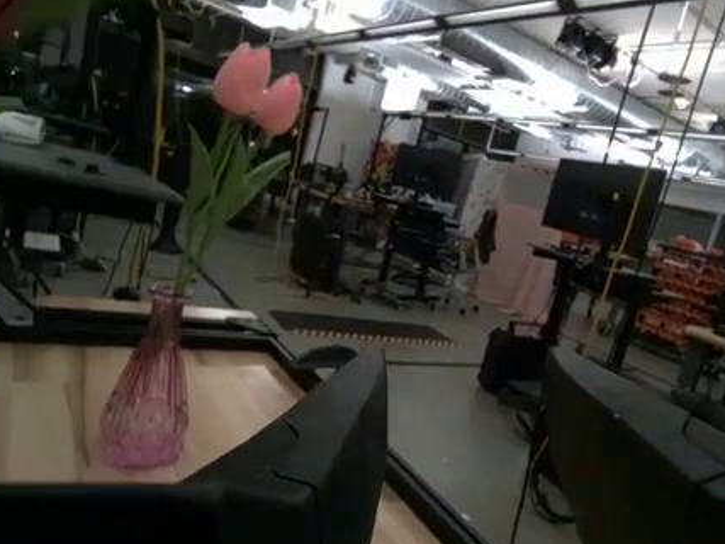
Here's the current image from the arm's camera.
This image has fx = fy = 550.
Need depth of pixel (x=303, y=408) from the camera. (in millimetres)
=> 78 mm.
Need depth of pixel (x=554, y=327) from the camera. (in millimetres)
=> 3207 mm.
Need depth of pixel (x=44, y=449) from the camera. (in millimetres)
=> 456 mm.
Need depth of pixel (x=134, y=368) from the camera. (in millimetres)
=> 463 mm.
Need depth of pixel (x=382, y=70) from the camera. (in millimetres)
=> 5149 mm.
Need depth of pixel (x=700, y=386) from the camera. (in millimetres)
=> 2397 mm.
